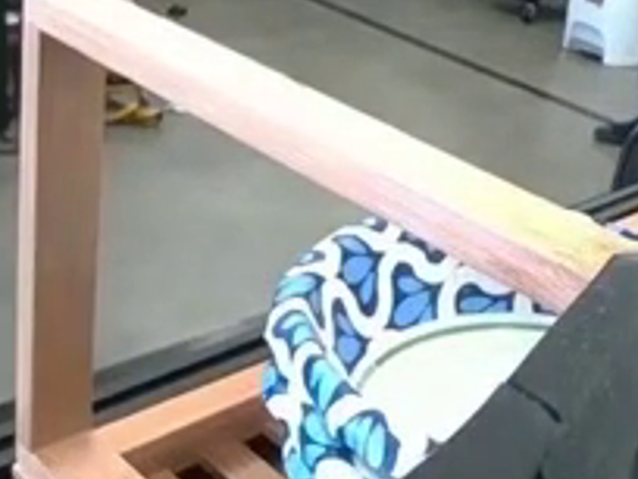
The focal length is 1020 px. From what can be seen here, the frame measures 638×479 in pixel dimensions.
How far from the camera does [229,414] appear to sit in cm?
39.4

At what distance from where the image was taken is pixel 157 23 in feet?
0.915

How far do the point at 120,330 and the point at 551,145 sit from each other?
151.6 cm

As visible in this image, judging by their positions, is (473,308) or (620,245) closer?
(620,245)

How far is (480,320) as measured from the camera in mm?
403

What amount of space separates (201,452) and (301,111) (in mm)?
190

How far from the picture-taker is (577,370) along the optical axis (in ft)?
0.249

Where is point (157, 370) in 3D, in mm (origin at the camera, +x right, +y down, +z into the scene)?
(-59, 50, 428)

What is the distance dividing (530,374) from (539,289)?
0.331ft

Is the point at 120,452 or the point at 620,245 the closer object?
the point at 620,245

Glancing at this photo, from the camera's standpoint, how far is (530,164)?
115.53 inches

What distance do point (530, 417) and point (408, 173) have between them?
0.438 ft

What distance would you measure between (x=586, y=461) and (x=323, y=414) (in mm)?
241

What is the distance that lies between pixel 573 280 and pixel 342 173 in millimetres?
59

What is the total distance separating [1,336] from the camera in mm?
1972

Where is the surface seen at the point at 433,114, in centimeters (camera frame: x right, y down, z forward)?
(35.8, -39.3, 320.4)

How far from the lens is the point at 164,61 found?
256 mm

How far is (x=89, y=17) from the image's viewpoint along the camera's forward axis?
0.279 meters

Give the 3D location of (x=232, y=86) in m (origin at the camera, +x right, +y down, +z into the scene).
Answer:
(-0.019, -0.035, 0.240)

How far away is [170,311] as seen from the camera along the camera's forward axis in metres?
2.177
